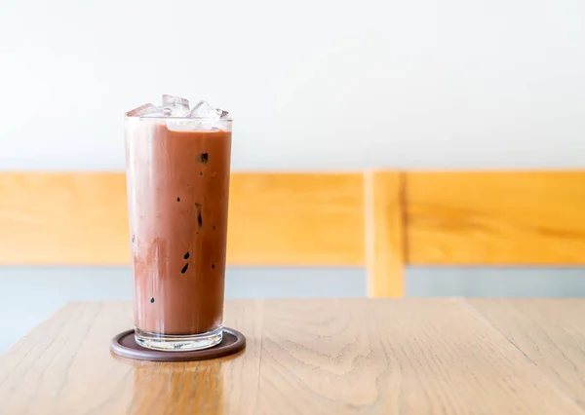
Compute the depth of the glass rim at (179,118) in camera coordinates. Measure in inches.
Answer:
32.1 in
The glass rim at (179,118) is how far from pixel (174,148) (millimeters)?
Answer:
22 mm
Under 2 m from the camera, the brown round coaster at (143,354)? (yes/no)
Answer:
yes
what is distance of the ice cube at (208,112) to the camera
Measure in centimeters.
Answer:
82.6 cm
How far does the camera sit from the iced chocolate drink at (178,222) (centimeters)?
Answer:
81.9 cm
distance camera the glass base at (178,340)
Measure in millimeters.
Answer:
825 mm
